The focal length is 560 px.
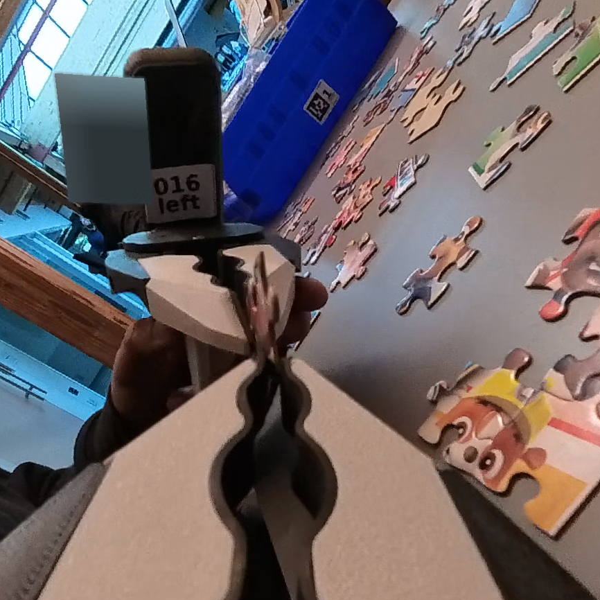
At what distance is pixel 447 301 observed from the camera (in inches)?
10.00

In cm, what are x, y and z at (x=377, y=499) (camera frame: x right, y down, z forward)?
(1.2, 3.2, 8.4)

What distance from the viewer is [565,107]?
0.277 metres

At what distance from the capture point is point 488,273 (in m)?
0.242

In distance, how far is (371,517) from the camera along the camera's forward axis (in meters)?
0.080

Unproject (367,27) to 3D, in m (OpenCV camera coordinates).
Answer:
(0.077, -0.303, 0.729)

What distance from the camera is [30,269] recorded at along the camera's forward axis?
1.944 m

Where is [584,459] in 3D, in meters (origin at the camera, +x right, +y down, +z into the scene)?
(0.075, 0.043, 0.145)

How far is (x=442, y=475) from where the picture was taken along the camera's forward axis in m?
0.090

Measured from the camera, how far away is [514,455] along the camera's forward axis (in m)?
0.163

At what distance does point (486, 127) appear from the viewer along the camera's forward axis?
1.104 ft

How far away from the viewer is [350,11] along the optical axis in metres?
0.718
